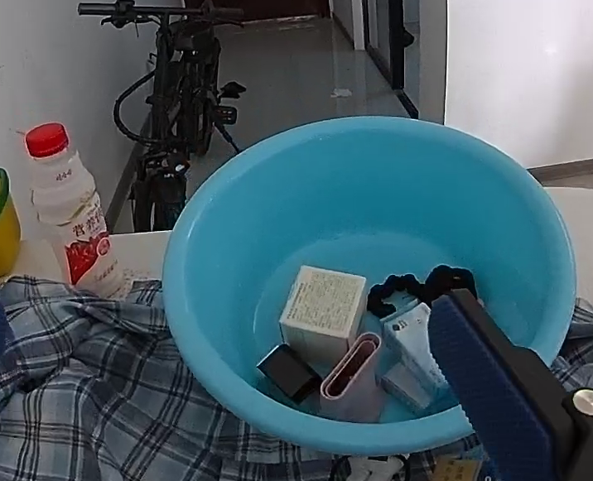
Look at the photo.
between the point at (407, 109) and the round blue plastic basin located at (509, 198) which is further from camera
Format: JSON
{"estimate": "point at (407, 109)"}

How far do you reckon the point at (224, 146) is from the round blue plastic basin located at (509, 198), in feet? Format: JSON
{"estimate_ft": 7}

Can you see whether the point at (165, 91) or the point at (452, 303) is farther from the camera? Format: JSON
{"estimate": "point at (165, 91)"}

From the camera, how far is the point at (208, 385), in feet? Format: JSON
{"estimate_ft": 1}

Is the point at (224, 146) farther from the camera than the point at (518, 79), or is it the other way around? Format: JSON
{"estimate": "point at (224, 146)"}

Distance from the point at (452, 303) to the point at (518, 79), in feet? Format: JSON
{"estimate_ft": 6}

